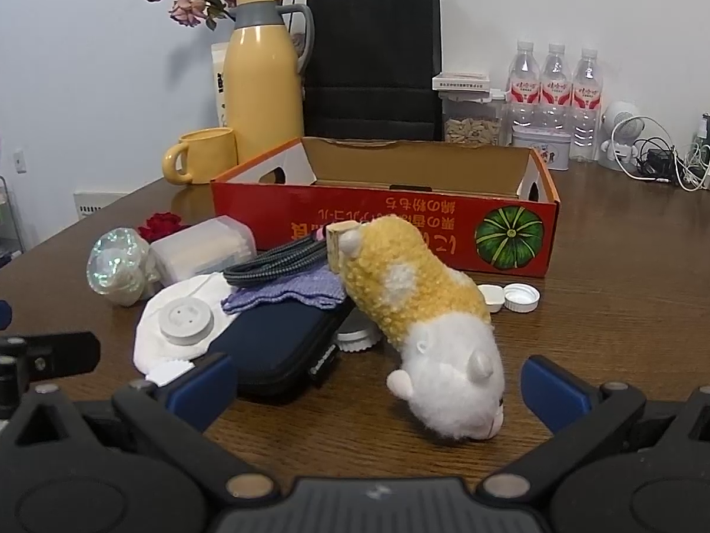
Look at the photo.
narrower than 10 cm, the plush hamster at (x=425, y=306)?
yes

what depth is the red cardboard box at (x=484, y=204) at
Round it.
36 cm

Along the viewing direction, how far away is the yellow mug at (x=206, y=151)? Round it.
65 cm

